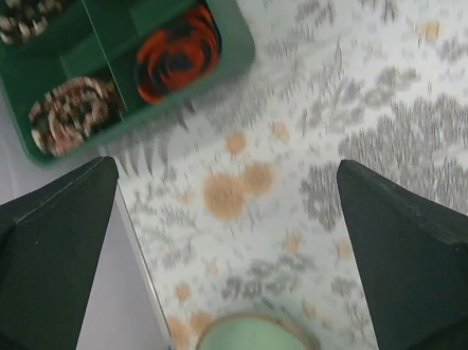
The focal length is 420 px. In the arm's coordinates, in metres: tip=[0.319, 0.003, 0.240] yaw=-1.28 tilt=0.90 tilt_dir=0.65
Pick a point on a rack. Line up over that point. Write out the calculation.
Rack: pixel (74, 48)
Spot straight below the gripper: (334, 124)
Gap right in the picture: about -0.285 m
Gap up in the picture: about 0.075 m
Picture right, in the arm's axes = (cos(yaw), sin(yaw)) = (cos(-1.28), sin(-1.28)) = (0.287, -0.958)
Picture up, in the arm's axes = (-sin(yaw), cos(yaw)) = (0.958, 0.287)
Move = gap right * picture right + gap up * picture up = -0.285 * (0.287, -0.958) + 0.075 * (0.958, 0.287) = (-0.010, 0.295) m
Goal = tip + move = (0.319, 0.003) + (-0.010, 0.295) = (0.309, 0.298) m
Length of the move = sqrt((-0.010)^2 + 0.295^2) = 0.295 m
Lined up before moving (within 0.02 m)? 0.295 >= 0.02, so no
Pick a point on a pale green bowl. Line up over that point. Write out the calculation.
Pale green bowl: pixel (241, 338)
Spot straight below the gripper: (334, 124)
Gap right in the picture: about -0.070 m
Gap up in the picture: about -0.189 m
Picture right, in the arm's axes = (cos(yaw), sin(yaw)) = (cos(-1.28), sin(-1.28)) = (0.287, -0.958)
Picture up, in the arm's axes = (-sin(yaw), cos(yaw)) = (0.958, 0.287)
Move = gap right * picture right + gap up * picture up = -0.070 * (0.287, -0.958) + (-0.189) * (0.958, 0.287) = (-0.201, 0.013) m
Goal = tip + move = (0.319, 0.003) + (-0.201, 0.013) = (0.118, 0.016) m
Length of the move = sqrt((-0.201)^2 + 0.013^2) = 0.201 m
Lined up before moving (within 0.02 m)? 0.201 >= 0.02, so no
